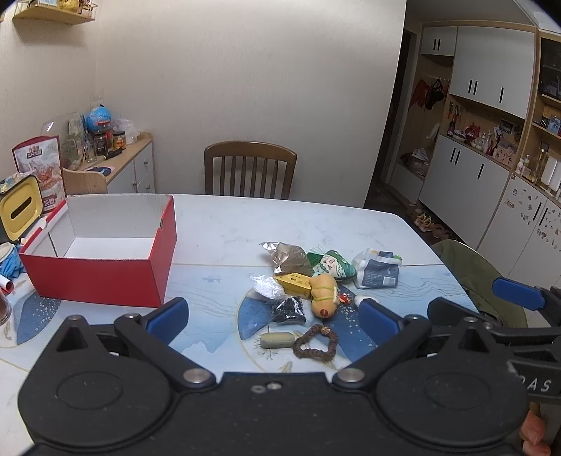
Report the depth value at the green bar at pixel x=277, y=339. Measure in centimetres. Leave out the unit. 36.9
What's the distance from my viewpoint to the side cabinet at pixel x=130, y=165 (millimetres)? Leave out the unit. 916
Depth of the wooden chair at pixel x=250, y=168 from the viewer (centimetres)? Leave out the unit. 131.7
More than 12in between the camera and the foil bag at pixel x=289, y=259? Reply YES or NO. YES.
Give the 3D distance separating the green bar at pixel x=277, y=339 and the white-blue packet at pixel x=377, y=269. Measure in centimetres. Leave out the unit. 26.7
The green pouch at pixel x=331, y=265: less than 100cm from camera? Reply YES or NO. YES.
